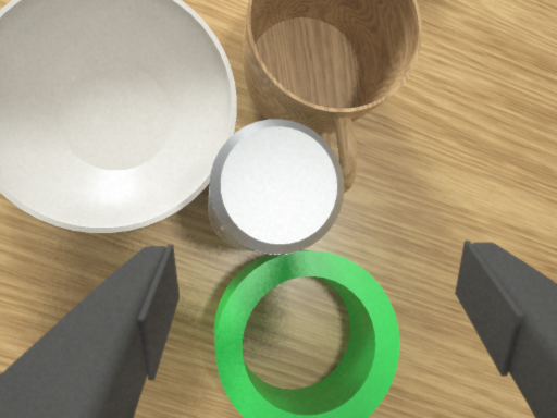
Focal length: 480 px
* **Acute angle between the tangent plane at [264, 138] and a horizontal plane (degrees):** 0 deg
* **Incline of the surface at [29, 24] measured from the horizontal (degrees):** 53 deg
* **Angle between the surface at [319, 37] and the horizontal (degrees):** 0 deg
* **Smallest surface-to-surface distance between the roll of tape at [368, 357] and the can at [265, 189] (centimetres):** 0.6 cm
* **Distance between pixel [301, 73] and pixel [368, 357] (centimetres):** 18.6 cm
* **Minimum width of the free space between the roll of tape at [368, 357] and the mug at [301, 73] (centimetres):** 3.5 cm
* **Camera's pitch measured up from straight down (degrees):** 10 deg
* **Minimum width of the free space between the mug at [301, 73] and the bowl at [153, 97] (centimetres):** 0.8 cm
